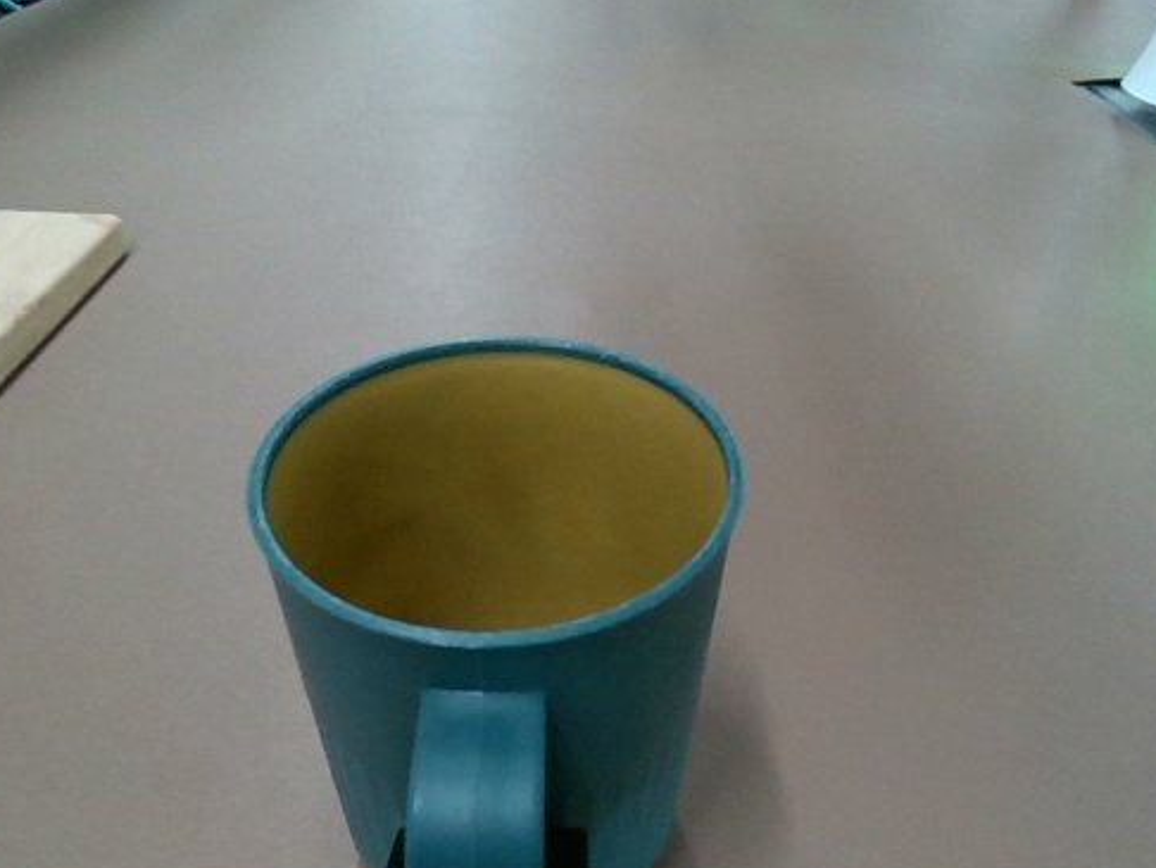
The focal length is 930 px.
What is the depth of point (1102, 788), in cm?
22.7
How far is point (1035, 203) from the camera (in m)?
0.538
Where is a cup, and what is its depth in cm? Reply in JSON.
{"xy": [495, 521], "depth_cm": 20.1}
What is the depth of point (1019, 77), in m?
0.747
